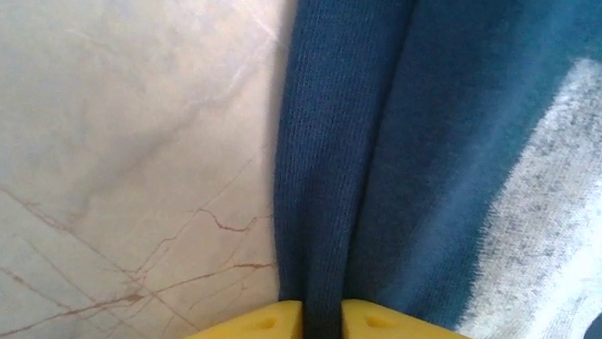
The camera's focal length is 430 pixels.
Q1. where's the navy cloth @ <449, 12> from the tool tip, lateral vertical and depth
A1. right by 0.023 m, then up by 0.063 m, then forward by 0.012 m

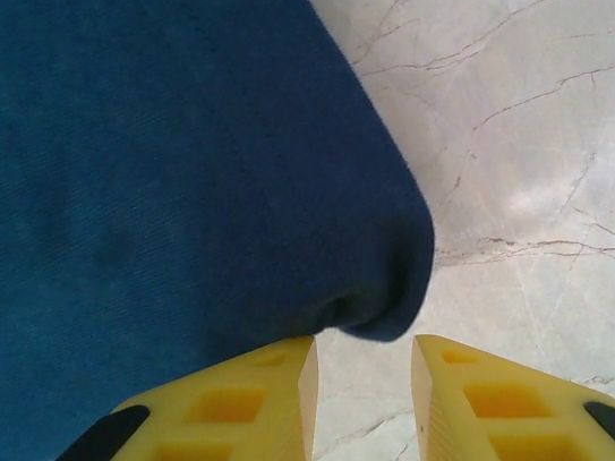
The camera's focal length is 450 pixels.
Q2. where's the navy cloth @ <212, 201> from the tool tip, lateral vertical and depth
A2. left by 0.028 m, then up by 0.034 m, then forward by 0.005 m

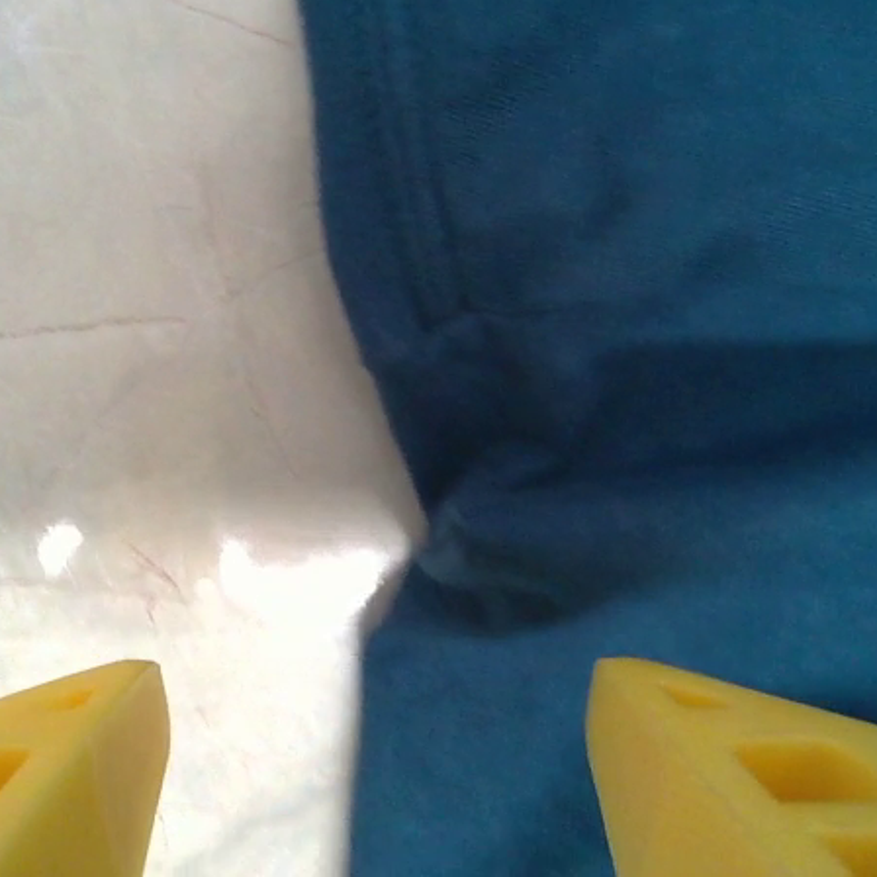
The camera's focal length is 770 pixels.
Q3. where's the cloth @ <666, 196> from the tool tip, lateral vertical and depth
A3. right by 0.041 m, then up by 0.052 m, then forward by 0.041 m

